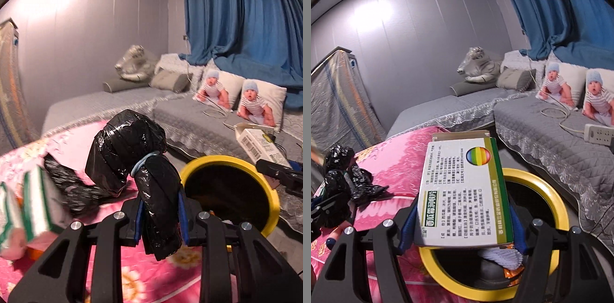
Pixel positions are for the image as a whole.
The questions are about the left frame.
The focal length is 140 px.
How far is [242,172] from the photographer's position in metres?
0.356

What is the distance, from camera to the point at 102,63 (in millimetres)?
1581

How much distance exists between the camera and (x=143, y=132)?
11.8 cm

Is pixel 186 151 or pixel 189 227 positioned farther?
pixel 186 151

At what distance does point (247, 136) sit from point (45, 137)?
1072 millimetres

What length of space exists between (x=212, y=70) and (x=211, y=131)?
2.682 ft

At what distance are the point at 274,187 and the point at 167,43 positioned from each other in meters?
2.604

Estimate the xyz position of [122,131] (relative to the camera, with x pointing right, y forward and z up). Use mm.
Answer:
(-23, 110, 16)

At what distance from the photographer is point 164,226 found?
93 mm

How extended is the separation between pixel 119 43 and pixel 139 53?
39.0 cm

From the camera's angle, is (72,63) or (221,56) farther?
(72,63)

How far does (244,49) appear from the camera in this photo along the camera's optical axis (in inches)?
39.63

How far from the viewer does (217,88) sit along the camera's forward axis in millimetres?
1047

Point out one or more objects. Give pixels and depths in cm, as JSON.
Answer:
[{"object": "bin", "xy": [273, 193], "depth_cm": 25.3}, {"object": "box", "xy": [259, 144], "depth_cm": 15.5}, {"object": "pink floral blanket", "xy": [68, 149], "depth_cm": 38.8}]

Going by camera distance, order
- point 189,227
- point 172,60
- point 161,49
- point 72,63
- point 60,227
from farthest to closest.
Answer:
point 161,49, point 172,60, point 72,63, point 60,227, point 189,227

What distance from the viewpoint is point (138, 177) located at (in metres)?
0.104

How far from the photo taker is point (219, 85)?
1040 millimetres

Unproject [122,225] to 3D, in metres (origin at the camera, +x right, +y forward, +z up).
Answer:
(-0.017, 0.072, -0.041)
